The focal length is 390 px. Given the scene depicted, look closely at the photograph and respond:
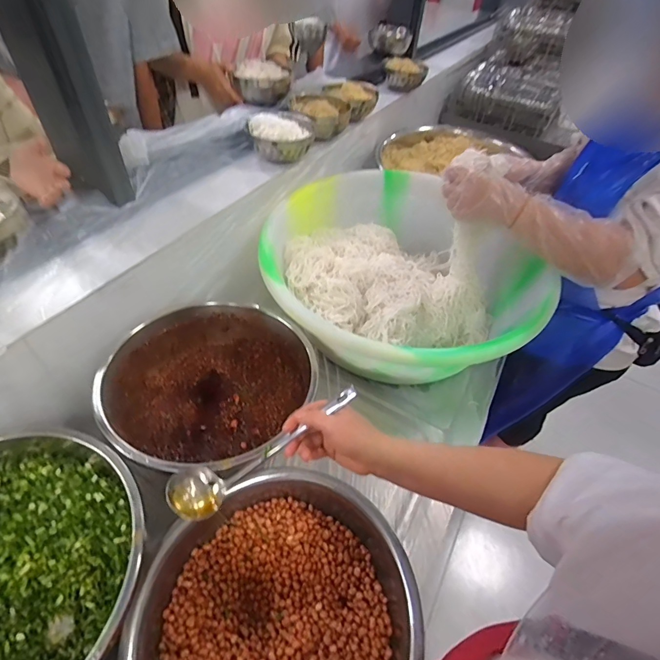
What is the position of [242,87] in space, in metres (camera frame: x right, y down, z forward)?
(-0.234, -0.646, 1.035)

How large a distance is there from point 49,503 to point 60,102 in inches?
24.17

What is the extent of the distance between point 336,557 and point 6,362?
1.788 ft

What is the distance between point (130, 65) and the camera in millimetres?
933

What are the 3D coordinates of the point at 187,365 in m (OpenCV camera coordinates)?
(-0.285, 0.071, 0.777)

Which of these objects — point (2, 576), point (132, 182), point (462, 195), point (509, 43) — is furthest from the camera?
point (509, 43)

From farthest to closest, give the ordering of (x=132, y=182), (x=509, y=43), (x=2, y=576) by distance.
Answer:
(x=509, y=43) → (x=132, y=182) → (x=2, y=576)

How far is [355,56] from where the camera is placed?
1.721 metres

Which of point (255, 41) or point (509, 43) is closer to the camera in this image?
point (255, 41)

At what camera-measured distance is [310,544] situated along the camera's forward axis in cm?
57.1

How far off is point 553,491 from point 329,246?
2.287ft

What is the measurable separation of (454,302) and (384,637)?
25.22 inches

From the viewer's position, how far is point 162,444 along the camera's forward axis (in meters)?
0.670

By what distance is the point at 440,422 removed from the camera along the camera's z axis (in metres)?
0.782

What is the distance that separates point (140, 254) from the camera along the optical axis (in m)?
0.704

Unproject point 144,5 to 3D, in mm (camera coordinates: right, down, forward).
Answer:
(-434, -759, 906)

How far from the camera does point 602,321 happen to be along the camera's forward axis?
84.7cm

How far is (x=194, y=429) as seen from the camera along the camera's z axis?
69.6cm

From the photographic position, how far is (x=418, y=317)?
0.859 m

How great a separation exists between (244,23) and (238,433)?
1.125 m

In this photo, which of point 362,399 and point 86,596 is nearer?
point 86,596

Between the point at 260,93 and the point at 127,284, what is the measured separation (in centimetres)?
68.6

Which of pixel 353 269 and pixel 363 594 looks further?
pixel 353 269
